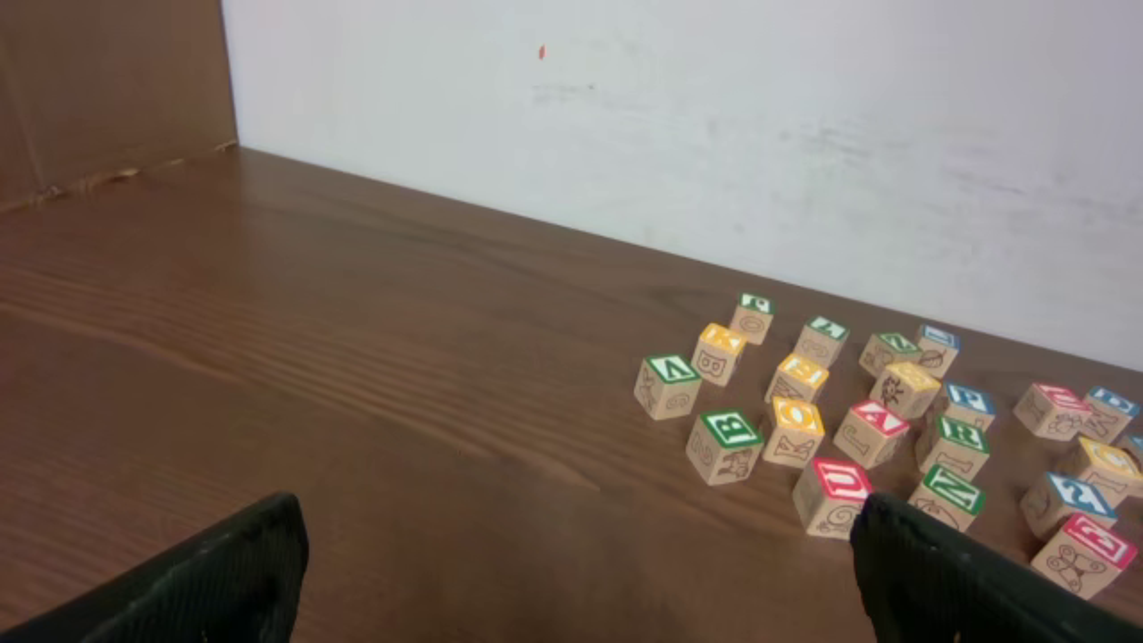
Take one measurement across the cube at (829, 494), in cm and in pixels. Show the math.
True size ≈ 4.5 cm
Edge pixels: (809, 534), (846, 463)
Size in pixels = √((846 - 809)² + (534 - 463)²) = 80 px
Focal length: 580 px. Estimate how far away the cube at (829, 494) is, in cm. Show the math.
Distance = focal length × true size / size in pixels = 580 × 4.5 / 80 = 32.6 cm
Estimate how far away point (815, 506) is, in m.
0.313
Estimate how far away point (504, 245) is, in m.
0.568
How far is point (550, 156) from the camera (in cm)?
60.3
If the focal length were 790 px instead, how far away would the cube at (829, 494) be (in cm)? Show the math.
Distance = focal length × true size / size in pixels = 790 × 4.5 / 80 = 44.4 cm
